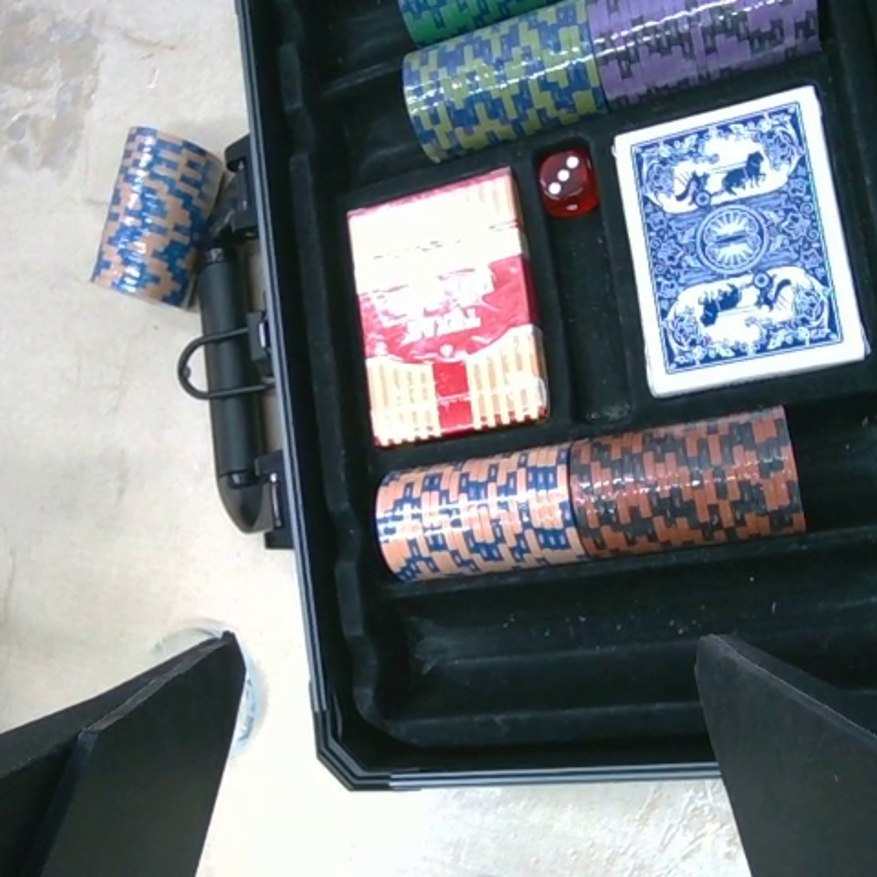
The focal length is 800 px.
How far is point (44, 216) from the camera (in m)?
0.39
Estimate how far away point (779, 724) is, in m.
0.11
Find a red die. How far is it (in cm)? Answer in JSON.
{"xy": [567, 178], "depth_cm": 27.6}
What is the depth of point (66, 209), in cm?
38.6
